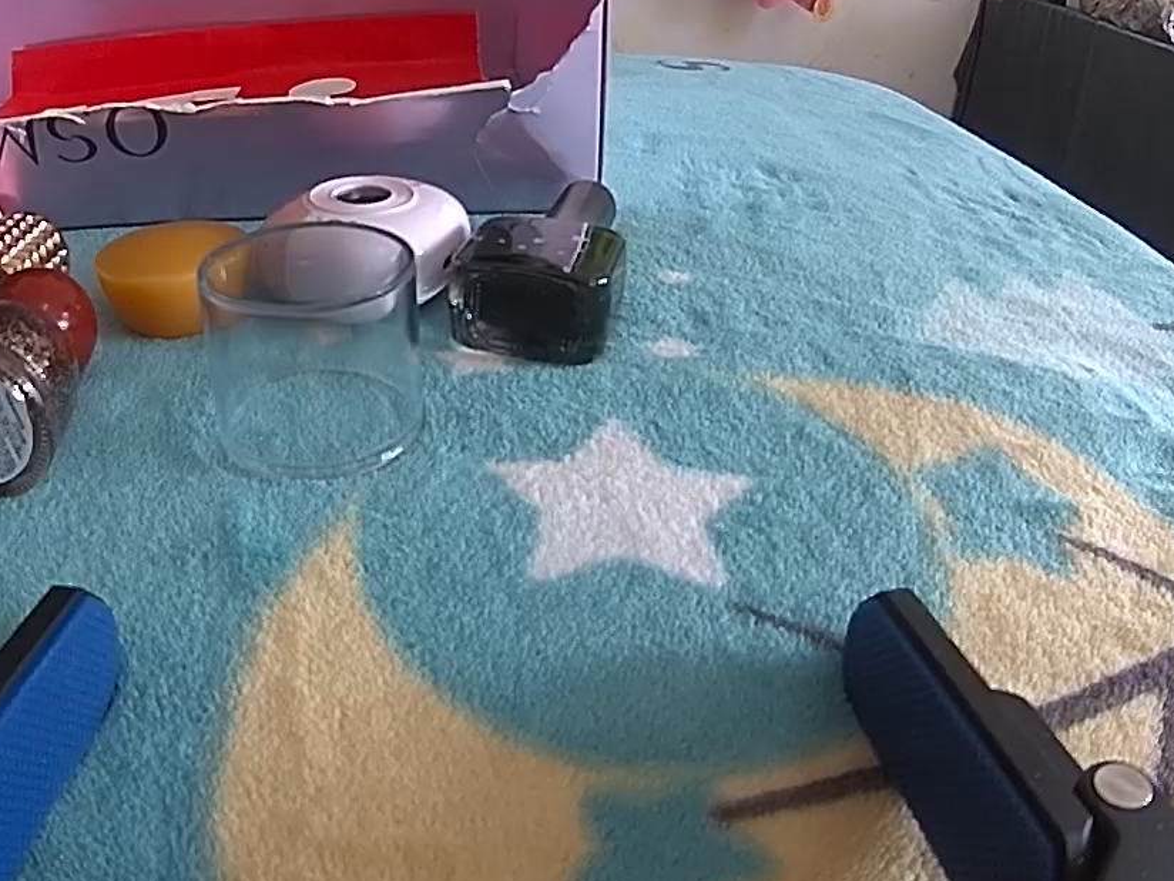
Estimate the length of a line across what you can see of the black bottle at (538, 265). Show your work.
Real size ≈ 3.2 cm
Edge pixels: (460, 249), (616, 282)
Size in the image = √((616 - 460)² + (282 - 249)²) = 159 px
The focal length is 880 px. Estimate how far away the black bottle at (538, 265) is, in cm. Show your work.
Distance from the camera = focal length × real size / size in the image = 880 × 3.2 / 159 = 17.7 cm
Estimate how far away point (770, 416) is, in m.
0.161
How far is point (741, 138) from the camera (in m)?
0.336
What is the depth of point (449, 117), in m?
0.230
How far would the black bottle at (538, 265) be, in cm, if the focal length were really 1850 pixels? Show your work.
Distance from the camera = focal length × real size / size in the image = 1850 × 3.2 / 159 = 37.2 cm
